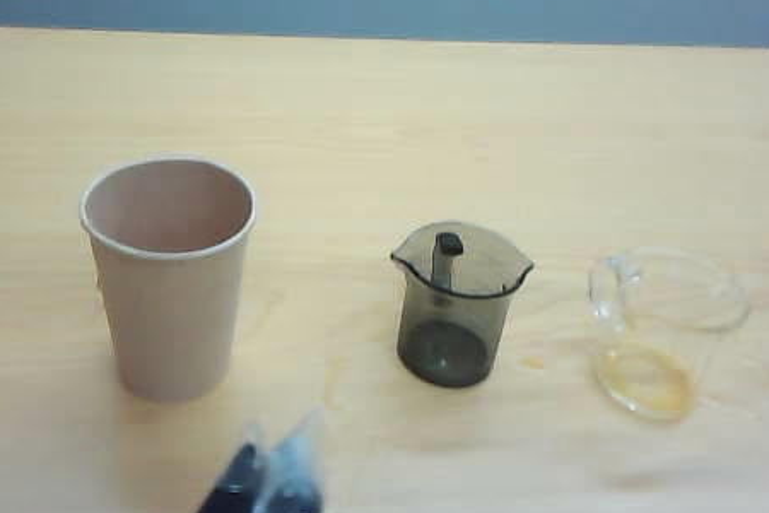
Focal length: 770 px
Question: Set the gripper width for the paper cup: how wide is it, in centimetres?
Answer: 5.9 cm

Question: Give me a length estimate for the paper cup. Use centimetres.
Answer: 11.1 cm

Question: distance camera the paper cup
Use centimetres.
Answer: 30.6 cm

